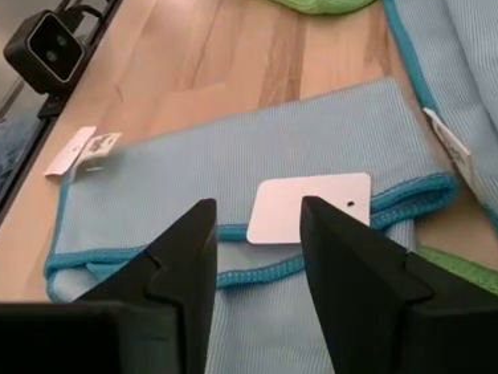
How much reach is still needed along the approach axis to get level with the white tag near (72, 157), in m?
0.132 metres

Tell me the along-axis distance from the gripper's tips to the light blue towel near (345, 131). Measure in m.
0.089 metres

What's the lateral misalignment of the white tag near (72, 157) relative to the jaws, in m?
Left 0.094 metres

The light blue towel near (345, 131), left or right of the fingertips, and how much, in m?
Right 0.048 metres

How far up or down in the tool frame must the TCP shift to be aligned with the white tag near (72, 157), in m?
Down 0.039 metres

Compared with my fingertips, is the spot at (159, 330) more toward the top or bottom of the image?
Bottom

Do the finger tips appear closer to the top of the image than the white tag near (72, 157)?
No

